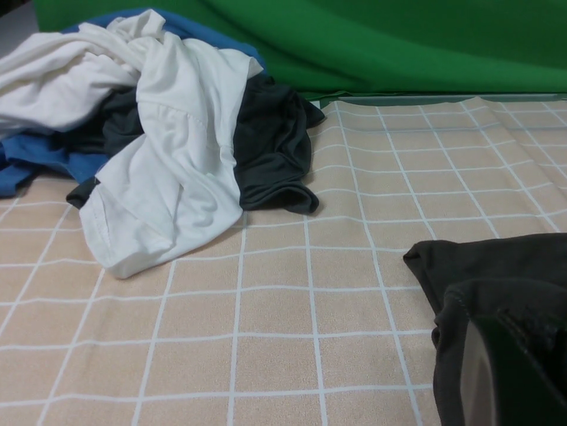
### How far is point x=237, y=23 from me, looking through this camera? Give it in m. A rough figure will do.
Around 0.59m.

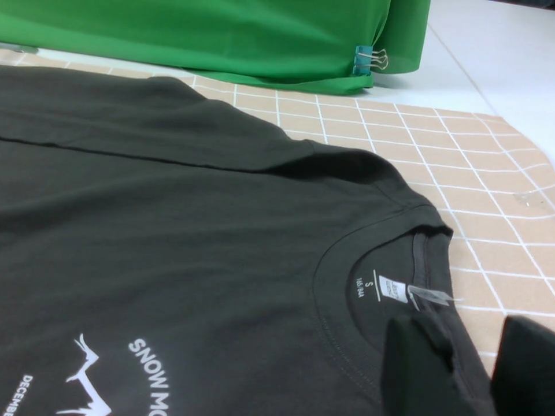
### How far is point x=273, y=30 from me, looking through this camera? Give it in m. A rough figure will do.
Around 0.59m.

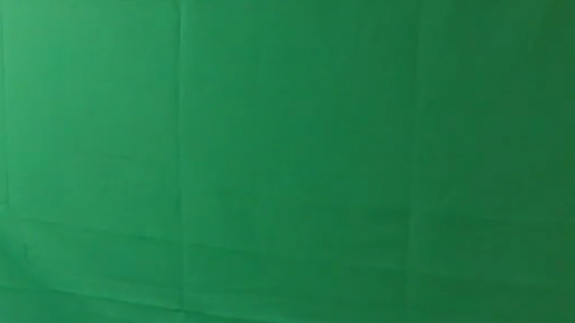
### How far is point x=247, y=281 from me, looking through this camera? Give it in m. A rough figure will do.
Around 0.76m.

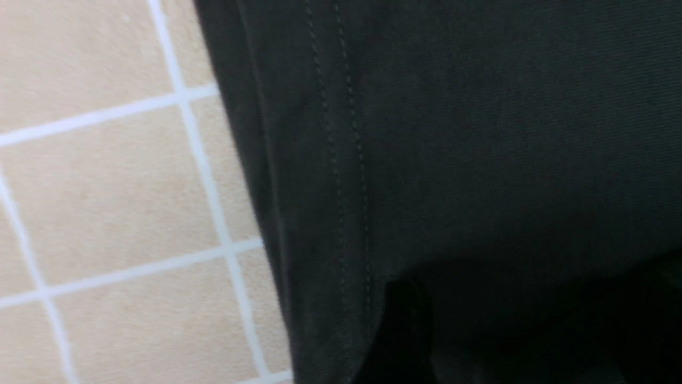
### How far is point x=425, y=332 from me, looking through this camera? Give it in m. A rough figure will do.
Around 0.10m.

